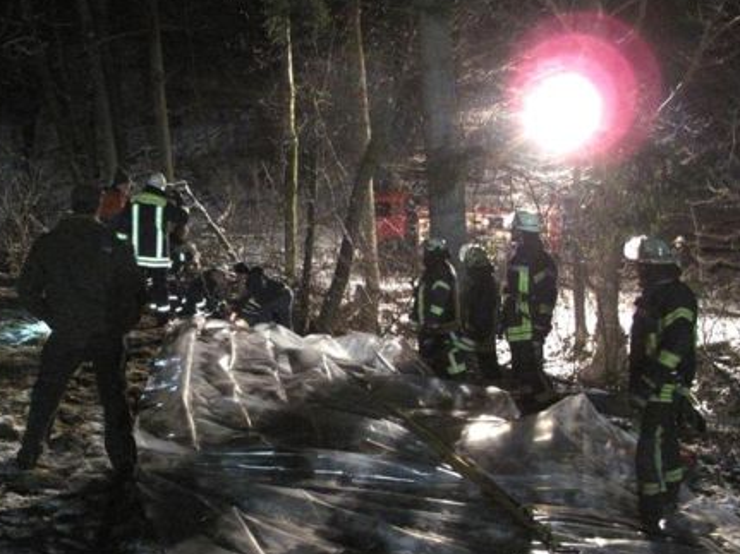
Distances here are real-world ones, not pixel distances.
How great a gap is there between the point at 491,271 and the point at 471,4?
172 inches

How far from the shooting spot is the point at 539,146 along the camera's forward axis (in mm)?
11602

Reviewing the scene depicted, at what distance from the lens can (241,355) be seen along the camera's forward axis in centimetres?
730

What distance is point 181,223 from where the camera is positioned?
31.0ft

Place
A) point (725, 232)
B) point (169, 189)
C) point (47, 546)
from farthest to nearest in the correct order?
1. point (725, 232)
2. point (169, 189)
3. point (47, 546)

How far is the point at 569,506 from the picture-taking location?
15.7ft

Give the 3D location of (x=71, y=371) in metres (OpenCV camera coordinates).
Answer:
(-1.77, 0.56, 4.77)

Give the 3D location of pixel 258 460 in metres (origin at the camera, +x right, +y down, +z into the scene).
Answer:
(-0.70, 1.15, 5.03)

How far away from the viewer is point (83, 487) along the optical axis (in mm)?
4695

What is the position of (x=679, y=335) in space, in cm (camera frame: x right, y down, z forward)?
(184, 35, 489)

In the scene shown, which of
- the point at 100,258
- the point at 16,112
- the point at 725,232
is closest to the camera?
the point at 100,258

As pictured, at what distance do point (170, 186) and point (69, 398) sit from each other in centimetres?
401

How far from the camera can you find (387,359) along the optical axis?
811 centimetres

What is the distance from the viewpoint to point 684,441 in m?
7.42

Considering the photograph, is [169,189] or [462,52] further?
[462,52]

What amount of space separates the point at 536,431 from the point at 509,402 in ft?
3.67

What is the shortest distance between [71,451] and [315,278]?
962cm

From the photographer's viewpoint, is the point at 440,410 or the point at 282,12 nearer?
the point at 440,410

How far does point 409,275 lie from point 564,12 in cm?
547

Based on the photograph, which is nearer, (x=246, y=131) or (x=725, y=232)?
(x=725, y=232)

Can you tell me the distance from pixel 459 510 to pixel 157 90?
16.0 metres

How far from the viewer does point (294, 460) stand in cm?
504

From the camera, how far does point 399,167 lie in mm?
13656
